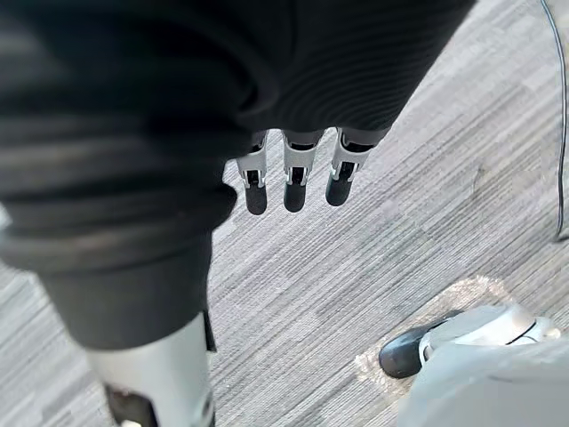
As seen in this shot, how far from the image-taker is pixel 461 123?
0.560 m

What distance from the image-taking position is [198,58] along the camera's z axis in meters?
0.040

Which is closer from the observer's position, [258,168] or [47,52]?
[47,52]

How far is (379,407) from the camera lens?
491 mm

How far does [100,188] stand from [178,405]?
58 mm

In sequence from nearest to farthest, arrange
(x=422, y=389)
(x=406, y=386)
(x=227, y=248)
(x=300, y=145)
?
(x=300, y=145), (x=422, y=389), (x=406, y=386), (x=227, y=248)

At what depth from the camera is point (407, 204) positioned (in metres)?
0.554

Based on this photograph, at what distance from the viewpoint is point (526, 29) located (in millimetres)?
567

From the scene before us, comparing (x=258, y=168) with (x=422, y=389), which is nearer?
(x=258, y=168)

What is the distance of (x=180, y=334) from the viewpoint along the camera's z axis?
0.063 meters

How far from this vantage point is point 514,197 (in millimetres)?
507

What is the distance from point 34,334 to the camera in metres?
0.766

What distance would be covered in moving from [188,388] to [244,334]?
1.822 ft

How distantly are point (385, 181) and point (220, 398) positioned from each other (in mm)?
582

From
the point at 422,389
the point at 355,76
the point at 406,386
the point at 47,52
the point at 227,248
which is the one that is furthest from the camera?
the point at 227,248

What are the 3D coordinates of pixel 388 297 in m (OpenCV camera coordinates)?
(0.221, 0.145, 0.526)

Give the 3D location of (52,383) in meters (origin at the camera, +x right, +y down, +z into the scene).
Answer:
(-0.597, 0.427, 0.705)

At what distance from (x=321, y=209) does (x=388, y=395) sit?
1.245ft

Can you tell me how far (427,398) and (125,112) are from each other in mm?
269

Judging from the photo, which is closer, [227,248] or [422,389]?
[422,389]

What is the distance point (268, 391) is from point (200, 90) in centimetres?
62.4

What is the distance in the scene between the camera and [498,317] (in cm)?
30.2

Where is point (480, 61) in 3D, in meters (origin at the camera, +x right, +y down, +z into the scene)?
(0.446, -0.355, 0.578)
